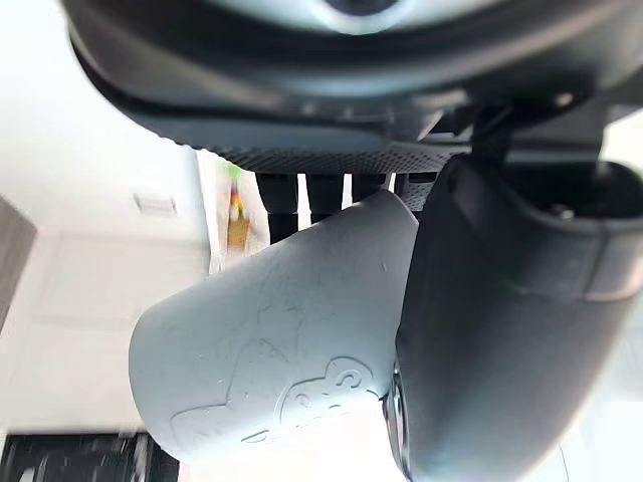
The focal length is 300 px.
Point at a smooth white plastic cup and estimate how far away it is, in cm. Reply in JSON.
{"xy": [282, 341], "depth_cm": 8.1}
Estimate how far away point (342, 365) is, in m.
0.078
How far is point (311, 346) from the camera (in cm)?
7.9
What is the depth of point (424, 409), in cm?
6.3
